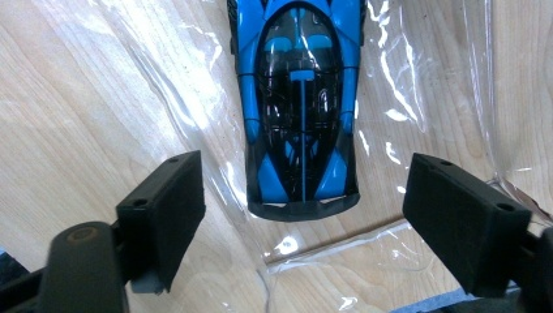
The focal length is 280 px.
[request] Depth of point (358, 213) from the viewer?
[reply] 22.3 cm.
[request] Is point (106, 215) farther from the camera than point (374, 76)?
[reply] Yep.
[request] How much distance separates the camera from point (123, 181)?
[reply] 19.5 cm.
[request] Checking: how far is point (424, 115) from point (201, 120)?
[reply] 14.8 cm.
